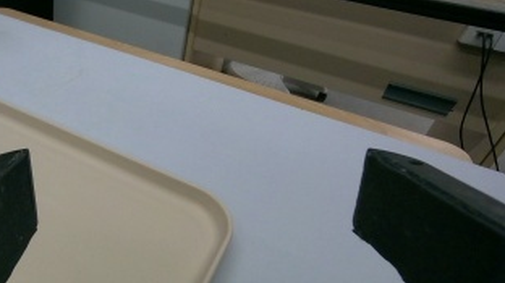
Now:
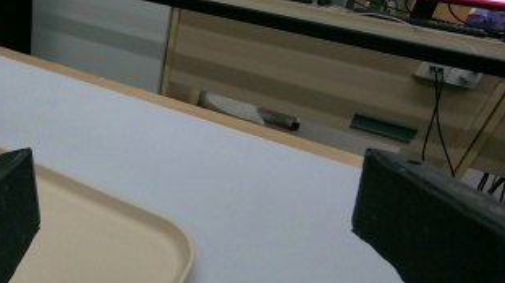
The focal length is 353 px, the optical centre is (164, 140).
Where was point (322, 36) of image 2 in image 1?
[359, 0]
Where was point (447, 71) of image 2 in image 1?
[497, 37]
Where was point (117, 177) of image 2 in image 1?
[148, 146]
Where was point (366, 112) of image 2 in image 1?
[401, 82]
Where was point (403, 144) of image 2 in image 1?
[440, 117]
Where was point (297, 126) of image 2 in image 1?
[323, 97]
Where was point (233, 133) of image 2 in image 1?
[266, 102]
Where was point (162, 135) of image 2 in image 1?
[192, 103]
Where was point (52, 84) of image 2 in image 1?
[78, 51]
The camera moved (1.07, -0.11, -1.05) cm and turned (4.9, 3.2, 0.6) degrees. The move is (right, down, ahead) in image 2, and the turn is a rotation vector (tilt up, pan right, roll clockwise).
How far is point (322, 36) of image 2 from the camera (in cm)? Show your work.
In image 1: (359, 0)
Lens distortion: small
With the camera's turn undone = (359, 0) rotated by (-4.9, -3.2, -0.6) degrees = (328, 35)
Parallax in x = 328 - 322 = 6 px, too small to triangulate
Estimated depth ≈ 104.4 cm
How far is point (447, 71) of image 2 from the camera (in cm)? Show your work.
In image 1: (497, 37)
Lens distortion: small
With the camera's turn undone = (497, 37) rotated by (-4.9, -3.2, -0.6) degrees = (455, 70)
Parallax in x = 455 - 447 = 8 px, too small to triangulate
Estimated depth ≈ 110.4 cm
